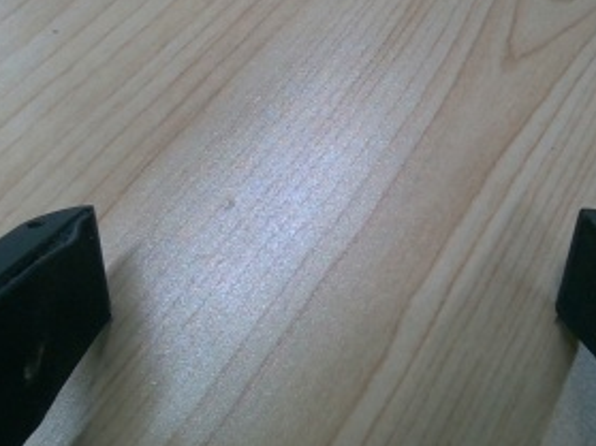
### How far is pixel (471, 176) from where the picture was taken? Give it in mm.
110 mm.

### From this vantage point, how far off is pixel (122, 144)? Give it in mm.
113 mm.

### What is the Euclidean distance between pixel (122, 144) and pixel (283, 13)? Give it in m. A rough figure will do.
0.06 m.

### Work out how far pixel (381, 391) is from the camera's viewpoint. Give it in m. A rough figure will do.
0.09 m.

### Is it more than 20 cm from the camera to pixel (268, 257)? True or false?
False.

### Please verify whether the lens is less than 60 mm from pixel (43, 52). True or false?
False.

